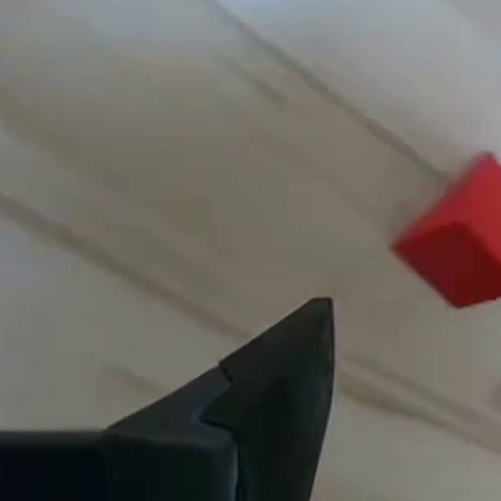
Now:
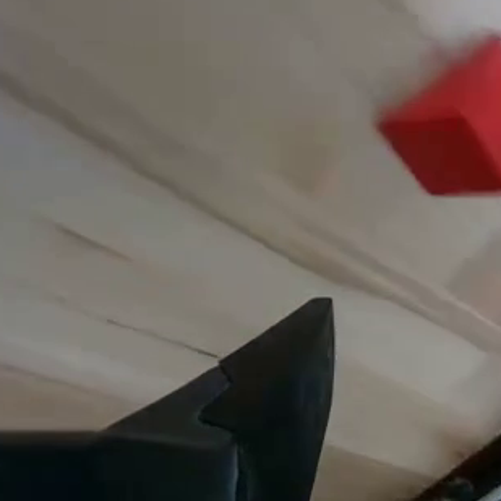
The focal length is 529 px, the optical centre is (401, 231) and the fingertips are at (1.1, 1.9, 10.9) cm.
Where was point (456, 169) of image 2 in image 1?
[470, 276]
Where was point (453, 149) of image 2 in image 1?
[463, 257]
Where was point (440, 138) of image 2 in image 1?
[448, 248]
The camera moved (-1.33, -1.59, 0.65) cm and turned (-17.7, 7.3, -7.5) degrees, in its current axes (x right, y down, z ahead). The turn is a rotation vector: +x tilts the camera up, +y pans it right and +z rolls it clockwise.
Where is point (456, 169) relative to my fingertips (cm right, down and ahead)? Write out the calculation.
In image 1: (470, 276)
Lens distortion: small
With the camera's turn undone = (470, 276) rotated by (17.7, -7.3, 7.5) degrees = (407, 115)
Disparity in y = 115 - 169 = -54 px
Pixels from centre = 115 - 231 = -116 px
Depth = (focal length * move down - pixels from centre * move ahead) / disparity = (529 * (-1.59) - (-116) * 0.65) / (-54) = (-841.11 - (-75.4)) / (-54) = -765.71 / (-54) = 14.2 cm
Right of the camera = (x - centre x) * depth / focal length = (456 - 401) * 14.2 / 529 = 1.5 cm
Down from the camera = (y - centre y) * depth / focal length = (169 - 231) * 14.2 / 529 = -1.7 cm
Offset = (right, down, depth) - fingertips = (1.5, -1.7, 14.2) - (1.1, 1.9, 10.9) = (0.4, -3.6, 3.3) cm
Would closing now pinch that exact spot? no
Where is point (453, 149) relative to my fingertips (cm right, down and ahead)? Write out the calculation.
In image 1: (463, 257)
Lens distortion: small
With the camera's turn undone = (463, 257) rotated by (17.7, -7.3, 7.5) degrees = (403, 95)
Disparity in y = 95 - 149 = -54 px
Pixels from centre = 95 - 231 = -136 px
Depth = (focal length * move down - pixels from centre * move ahead) / disparity = (529 * (-1.59) - (-136) * 0.65) / (-54) = (-841.11 - (-88.4)) / (-54) = -752.71 / (-54) = 13.9 cm
Right of the camera = (x - centre x) * depth / focal length = (453 - 401) * 13.9 / 529 = 1.4 cm
Down from the camera = (y - centre y) * depth / focal length = (149 - 231) * 13.9 / 529 = -2.2 cm
Offset = (right, down, depth) - fingertips = (1.4, -2.2, 13.9) - (1.1, 1.9, 10.9) = (0.3, -4.1, 3.0) cm
Would closing now pinch that exact spot? no
